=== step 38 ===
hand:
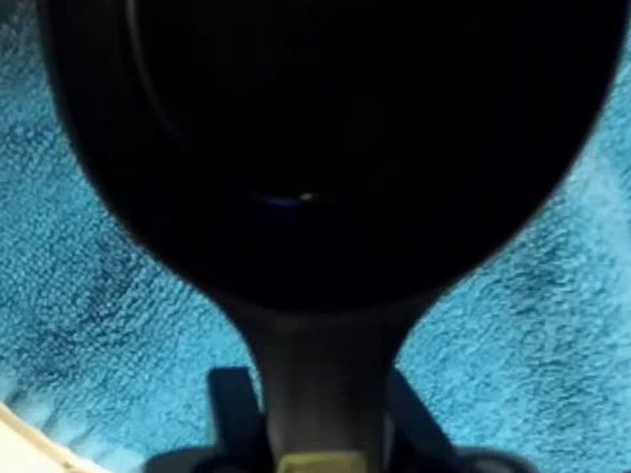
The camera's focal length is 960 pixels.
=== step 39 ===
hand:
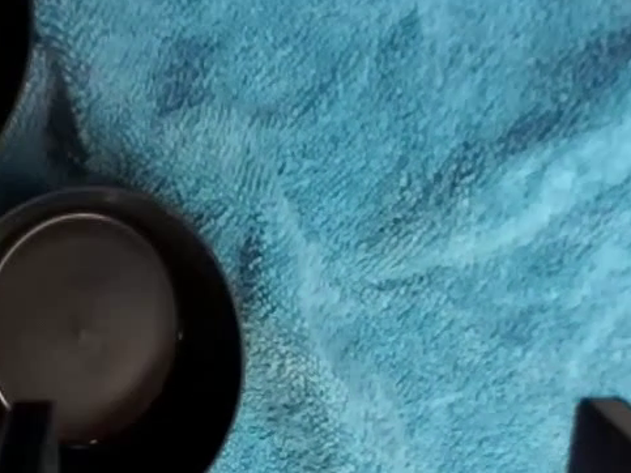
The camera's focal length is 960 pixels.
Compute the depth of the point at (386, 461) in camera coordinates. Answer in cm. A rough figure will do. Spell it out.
Twenty-nine centimetres.
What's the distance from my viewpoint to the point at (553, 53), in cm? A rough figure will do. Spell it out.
Thirty centimetres.
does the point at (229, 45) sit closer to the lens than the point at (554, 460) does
Yes.
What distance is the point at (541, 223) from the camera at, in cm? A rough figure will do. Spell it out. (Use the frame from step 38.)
Twenty-seven centimetres.
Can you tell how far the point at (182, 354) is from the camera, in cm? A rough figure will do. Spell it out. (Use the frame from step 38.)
Twenty-six centimetres.
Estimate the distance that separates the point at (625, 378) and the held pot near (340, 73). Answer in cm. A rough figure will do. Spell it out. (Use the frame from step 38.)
Sixteen centimetres.
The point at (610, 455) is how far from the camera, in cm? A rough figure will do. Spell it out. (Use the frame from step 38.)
Twenty-nine centimetres.
